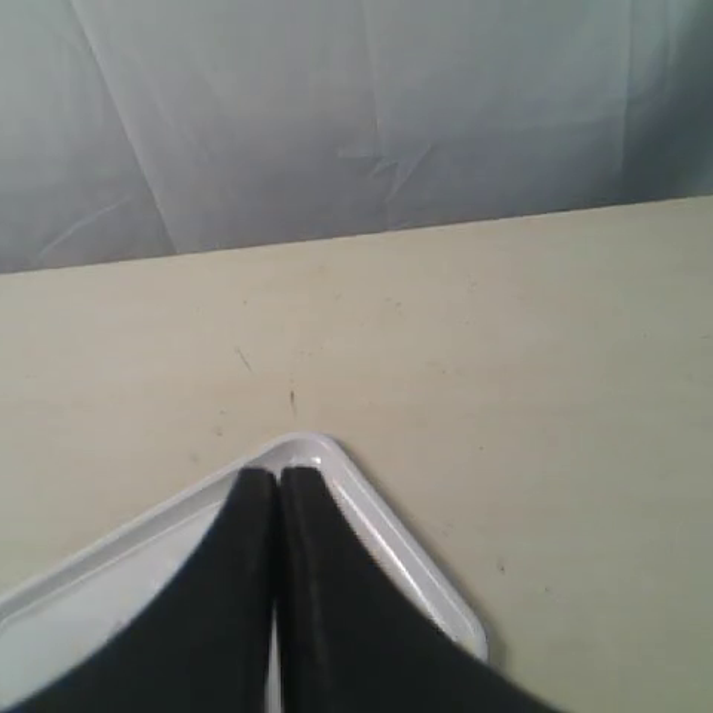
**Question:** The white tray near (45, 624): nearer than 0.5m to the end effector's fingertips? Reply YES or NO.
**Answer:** YES

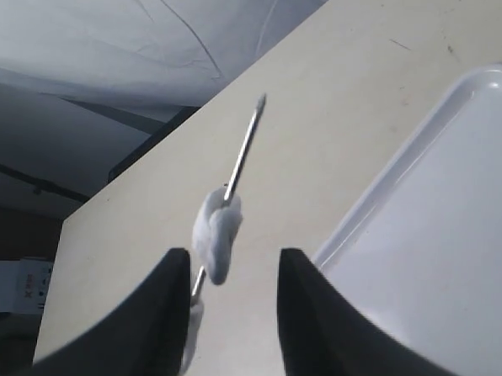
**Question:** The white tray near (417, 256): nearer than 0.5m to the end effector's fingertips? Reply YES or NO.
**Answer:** YES

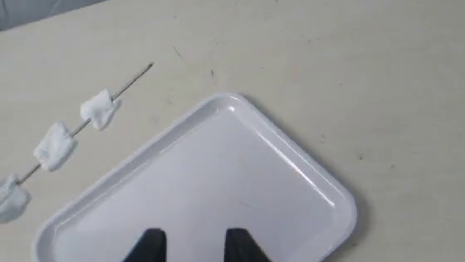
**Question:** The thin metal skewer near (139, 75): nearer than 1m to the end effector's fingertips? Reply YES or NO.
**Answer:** YES

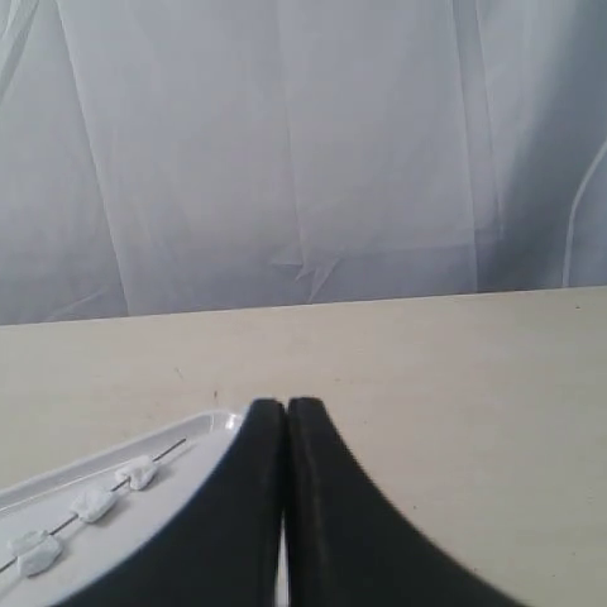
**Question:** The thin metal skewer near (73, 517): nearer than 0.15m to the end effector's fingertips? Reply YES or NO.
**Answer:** NO

